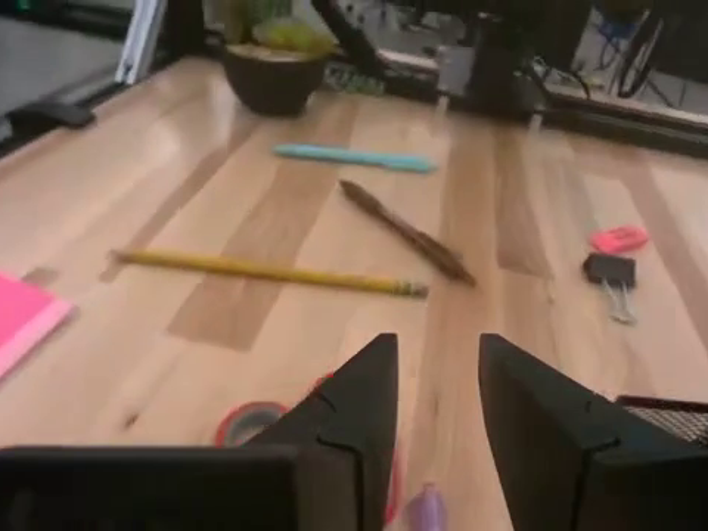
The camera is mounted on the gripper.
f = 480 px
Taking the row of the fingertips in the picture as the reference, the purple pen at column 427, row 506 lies below it.
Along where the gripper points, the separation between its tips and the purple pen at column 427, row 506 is 5.1 cm.
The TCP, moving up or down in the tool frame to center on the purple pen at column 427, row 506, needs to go 10.3 cm down.
